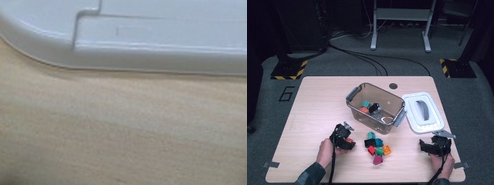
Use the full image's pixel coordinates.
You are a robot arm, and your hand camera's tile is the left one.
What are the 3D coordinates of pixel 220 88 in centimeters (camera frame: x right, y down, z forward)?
(3.3, -0.1, 12.0)

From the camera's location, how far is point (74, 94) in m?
0.116

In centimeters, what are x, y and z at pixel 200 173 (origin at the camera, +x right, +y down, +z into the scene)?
(2.3, 2.4, 10.3)

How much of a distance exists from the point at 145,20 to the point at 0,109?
57mm

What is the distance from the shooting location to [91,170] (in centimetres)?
10.2

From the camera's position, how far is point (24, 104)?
114 millimetres

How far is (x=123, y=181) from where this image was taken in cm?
10.1

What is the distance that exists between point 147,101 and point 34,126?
38 mm

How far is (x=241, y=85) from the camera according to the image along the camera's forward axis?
0.396 feet

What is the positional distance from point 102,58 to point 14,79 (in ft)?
0.103

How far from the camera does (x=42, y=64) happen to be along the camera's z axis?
0.123m

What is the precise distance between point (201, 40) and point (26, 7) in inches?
2.36

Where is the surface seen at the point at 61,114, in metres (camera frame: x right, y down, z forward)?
(-0.020, 0.007, 0.112)

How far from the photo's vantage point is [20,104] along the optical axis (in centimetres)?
11.4

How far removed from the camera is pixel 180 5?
128 mm

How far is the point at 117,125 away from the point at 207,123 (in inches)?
1.15

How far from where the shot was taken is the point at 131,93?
117 mm

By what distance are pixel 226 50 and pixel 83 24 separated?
1.88 inches
